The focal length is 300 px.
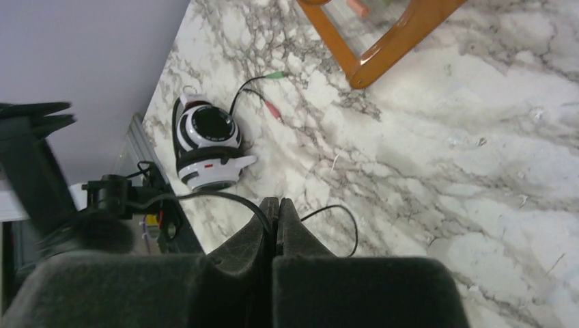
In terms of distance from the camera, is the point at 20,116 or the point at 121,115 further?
the point at 121,115

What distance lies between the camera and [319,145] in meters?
0.390

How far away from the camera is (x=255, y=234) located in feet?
0.309

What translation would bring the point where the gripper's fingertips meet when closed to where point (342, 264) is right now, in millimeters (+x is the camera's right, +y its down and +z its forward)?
(11, -8, -116)

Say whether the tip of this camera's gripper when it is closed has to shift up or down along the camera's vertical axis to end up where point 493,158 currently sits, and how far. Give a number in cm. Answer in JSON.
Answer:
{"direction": "up", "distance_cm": 2.5}

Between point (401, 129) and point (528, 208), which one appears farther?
point (401, 129)

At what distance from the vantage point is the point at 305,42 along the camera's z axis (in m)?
0.420

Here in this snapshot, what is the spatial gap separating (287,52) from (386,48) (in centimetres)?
18.1

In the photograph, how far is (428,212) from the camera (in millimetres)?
296

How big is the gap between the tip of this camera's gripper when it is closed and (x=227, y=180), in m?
0.301

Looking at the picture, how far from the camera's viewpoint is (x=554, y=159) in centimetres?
23.6

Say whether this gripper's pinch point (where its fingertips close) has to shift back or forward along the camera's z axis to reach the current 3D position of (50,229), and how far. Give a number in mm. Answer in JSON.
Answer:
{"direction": "forward", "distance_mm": 81}

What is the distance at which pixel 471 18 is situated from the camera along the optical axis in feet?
0.926

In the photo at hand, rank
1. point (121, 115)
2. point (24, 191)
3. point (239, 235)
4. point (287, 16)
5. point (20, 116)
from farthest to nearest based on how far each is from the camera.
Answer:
point (121, 115), point (287, 16), point (20, 116), point (24, 191), point (239, 235)

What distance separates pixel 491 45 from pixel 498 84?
38 millimetres

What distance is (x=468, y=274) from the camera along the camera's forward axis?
270mm

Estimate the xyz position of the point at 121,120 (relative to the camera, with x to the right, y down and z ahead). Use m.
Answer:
(-0.460, -0.122, 0.796)

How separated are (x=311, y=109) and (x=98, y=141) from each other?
26.69 inches

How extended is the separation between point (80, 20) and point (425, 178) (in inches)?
28.44

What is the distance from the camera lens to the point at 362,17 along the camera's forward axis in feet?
1.171

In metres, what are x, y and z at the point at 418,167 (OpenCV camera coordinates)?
(0.132, 0.002, 0.306)

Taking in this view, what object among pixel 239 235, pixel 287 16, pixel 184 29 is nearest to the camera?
pixel 239 235

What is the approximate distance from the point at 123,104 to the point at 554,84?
2.783 ft

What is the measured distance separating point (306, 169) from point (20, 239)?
2.638 metres

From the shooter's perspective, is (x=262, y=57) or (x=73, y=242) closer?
(x=73, y=242)

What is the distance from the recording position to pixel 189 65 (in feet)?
2.068

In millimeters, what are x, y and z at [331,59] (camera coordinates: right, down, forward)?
(53, -140, 388)
